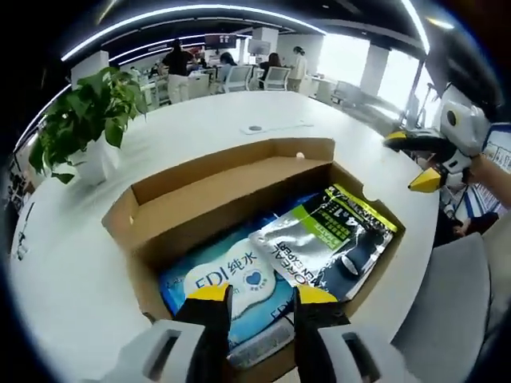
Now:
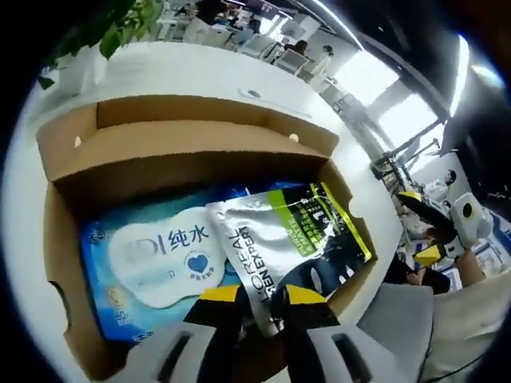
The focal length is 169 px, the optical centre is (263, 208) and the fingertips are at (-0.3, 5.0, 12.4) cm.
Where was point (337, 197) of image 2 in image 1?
[351, 191]
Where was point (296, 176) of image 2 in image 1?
[312, 188]
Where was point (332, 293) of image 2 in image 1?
[367, 272]
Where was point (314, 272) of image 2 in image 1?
[345, 259]
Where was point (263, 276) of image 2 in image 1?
[304, 273]
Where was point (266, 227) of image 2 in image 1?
[297, 237]
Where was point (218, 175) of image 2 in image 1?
[250, 212]
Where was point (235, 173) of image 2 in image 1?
[262, 205]
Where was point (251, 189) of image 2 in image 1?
[278, 213]
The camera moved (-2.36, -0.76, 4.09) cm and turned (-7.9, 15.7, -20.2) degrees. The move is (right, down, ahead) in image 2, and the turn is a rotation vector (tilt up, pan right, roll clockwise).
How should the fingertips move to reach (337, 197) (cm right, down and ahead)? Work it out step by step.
In image 1: (351, 191)
Lens distortion: too large to triangulate
Estimated depth ≈ 20.7 cm
Right of the camera ≈ 9.8 cm
Down from the camera ≈ -1.5 cm
Offset = (right, down, depth) − fingertips = (9.8, -1.5, 20.7) − (-0.3, 5.0, 12.4) = (10.1, -6.5, 8.3) cm
Would closing now pinch that exact spot? no
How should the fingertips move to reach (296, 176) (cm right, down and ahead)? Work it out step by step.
In image 1: (312, 188)
Lens distortion: too large to triangulate
Estimated depth ≈ 20.9 cm
Right of the camera = (x − centre x) × depth / focal length = (296 − 263) × 20.9 / 169 = 4.1 cm
Down from the camera = (y − centre y) × depth / focal length = (176 − 208) × 20.9 / 169 = -4.0 cm
Offset = (right, down, depth) − fingertips = (4.1, -4.0, 20.9) − (-0.3, 5.0, 12.4) = (4.4, -9.0, 8.5) cm
Would closing now pinch that exact spot? no
